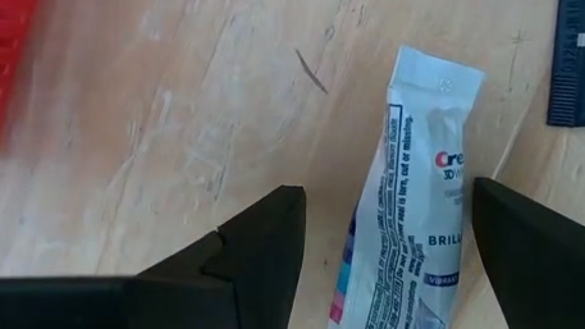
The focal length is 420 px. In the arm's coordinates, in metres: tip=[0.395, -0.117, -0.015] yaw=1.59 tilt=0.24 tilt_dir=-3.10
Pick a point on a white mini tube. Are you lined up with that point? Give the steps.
White mini tube: at (410, 208)
Where the gripper would land: (388, 192)
Offset right in the image ≈ 0.003 m
Offset up in the image ≈ 0.002 m
Image right, in the arm's axes = (cos(yaw), sin(yaw)) = (cos(1.59), sin(1.59)) = (-0.019, 1.000)
Image up, in the arm's axes = (-sin(yaw), cos(yaw)) = (-1.000, -0.019)
Move = offset right · image right + offset up · image up = 0.003 · (-0.019, 1.000) + 0.002 · (-1.000, -0.019) = (-0.002, 0.003) m
New position = tip + move = (0.395, -0.117) + (-0.002, 0.003) = (0.393, -0.114) m
Length of the move = √((-0.002)² + 0.003²) = 0.004 m
Lined up (within 0.02 m)? 0.004 < 0.02, so yes
